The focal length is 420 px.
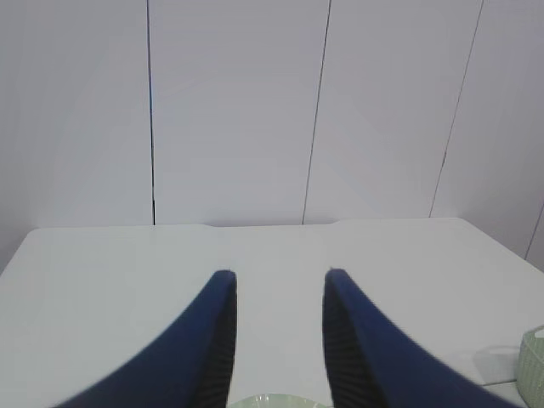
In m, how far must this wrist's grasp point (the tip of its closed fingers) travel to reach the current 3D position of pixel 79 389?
0.582

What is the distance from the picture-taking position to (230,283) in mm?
108

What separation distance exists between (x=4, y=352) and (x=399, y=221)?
3.224 feet

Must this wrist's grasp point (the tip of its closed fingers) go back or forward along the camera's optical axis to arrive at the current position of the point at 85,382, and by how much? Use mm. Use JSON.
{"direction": "forward", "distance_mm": 471}

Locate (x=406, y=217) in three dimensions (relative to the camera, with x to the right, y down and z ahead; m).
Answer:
(0.398, 0.080, 1.242)

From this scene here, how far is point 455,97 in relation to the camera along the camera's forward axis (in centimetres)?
111.4

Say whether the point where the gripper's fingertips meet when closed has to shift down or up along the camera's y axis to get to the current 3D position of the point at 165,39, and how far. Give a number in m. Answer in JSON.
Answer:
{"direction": "up", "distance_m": 0.355}

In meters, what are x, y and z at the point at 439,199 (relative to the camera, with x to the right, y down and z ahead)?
(0.495, 0.027, 1.243)

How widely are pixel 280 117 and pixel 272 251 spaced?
12.83 inches

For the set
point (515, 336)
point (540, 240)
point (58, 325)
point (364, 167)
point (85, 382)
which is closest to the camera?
point (85, 382)

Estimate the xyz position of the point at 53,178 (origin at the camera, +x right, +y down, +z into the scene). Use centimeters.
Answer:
(-49.6, -2.8, 95.7)

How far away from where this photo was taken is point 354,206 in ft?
3.885

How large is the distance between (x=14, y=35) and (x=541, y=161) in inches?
55.35

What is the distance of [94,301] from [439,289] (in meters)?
0.698

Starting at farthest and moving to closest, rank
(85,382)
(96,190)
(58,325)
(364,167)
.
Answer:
(364,167) > (96,190) > (58,325) > (85,382)

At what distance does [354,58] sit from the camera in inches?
39.72

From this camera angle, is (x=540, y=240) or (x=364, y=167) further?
(x=540, y=240)

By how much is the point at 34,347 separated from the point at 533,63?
1.293 metres

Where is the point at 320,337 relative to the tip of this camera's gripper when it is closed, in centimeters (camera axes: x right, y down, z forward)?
(8.1, 21.9, 60.6)

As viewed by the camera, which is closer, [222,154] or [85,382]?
[85,382]

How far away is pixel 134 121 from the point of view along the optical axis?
3.107ft

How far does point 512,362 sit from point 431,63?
70.1 centimetres

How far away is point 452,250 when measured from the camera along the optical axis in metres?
1.083

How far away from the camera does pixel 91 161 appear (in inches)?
37.85

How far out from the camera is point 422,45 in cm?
103.3

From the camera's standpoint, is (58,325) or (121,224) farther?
(121,224)

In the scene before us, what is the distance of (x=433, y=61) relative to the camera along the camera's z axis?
1058mm
